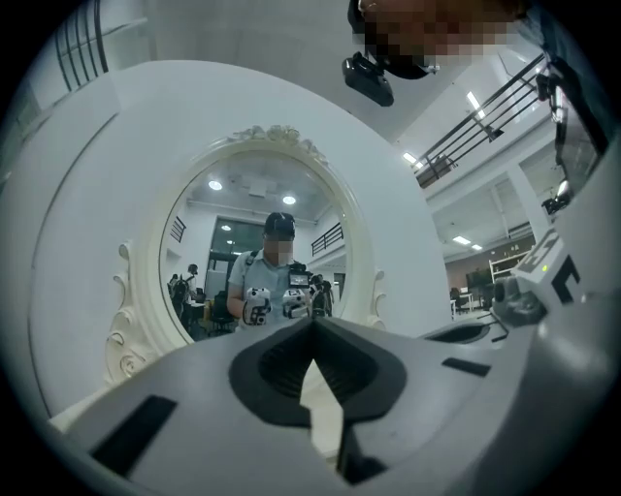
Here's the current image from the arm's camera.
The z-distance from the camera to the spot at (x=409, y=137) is 2754 millimeters.
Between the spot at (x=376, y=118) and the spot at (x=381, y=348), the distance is 5093 millimeters.
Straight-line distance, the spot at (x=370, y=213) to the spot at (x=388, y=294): 272 millimeters.
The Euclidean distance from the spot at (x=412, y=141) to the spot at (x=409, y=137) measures 190 millimeters.
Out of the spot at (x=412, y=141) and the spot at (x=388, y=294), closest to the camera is the spot at (x=388, y=294).
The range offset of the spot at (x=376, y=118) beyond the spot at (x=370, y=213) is 2640 millimeters.
